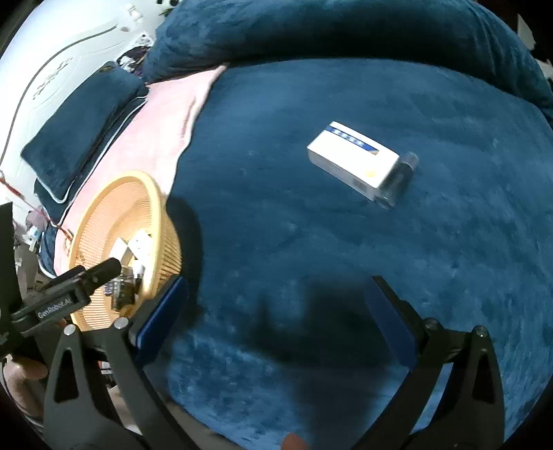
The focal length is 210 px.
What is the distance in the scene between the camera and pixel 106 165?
55.0cm

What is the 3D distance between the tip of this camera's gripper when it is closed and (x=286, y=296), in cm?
11.4

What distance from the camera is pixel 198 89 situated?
527 mm

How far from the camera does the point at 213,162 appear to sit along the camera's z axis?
14.24 inches

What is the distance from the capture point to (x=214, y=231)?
29.8 cm

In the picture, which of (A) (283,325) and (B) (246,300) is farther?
(B) (246,300)

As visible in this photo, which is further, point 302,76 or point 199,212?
point 302,76

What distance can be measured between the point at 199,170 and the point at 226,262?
0.19 m

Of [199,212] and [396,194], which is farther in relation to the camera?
[199,212]

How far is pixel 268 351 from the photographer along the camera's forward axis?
0.21 metres

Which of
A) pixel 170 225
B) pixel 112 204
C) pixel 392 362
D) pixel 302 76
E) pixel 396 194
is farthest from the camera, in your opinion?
pixel 302 76

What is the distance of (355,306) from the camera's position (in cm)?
20.3

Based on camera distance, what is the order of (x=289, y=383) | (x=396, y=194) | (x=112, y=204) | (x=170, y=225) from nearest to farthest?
(x=289, y=383), (x=396, y=194), (x=170, y=225), (x=112, y=204)

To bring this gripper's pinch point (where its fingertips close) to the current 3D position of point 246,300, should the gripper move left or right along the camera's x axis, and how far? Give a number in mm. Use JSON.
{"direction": "left", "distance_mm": 33}

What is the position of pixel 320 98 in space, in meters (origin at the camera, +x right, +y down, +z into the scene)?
(0.092, -0.237, 0.355)

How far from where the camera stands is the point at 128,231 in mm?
355

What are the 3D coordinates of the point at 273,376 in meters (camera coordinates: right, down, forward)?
(0.000, 0.175, 0.194)

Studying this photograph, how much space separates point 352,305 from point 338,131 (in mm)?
223

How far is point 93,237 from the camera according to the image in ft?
1.00

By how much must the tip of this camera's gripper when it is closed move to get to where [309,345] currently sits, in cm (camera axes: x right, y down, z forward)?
(3.8, 9.8, 7.0)

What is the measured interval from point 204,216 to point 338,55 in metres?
0.52

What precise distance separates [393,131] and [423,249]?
0.629 feet

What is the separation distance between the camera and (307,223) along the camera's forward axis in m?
0.26

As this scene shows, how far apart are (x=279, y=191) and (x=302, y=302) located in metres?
0.15

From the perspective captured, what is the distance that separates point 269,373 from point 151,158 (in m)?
0.50

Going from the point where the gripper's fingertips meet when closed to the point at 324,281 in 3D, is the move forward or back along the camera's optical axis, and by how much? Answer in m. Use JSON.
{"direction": "forward", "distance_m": 0.097}

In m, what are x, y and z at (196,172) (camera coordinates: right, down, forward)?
(-0.141, -0.088, 0.365)
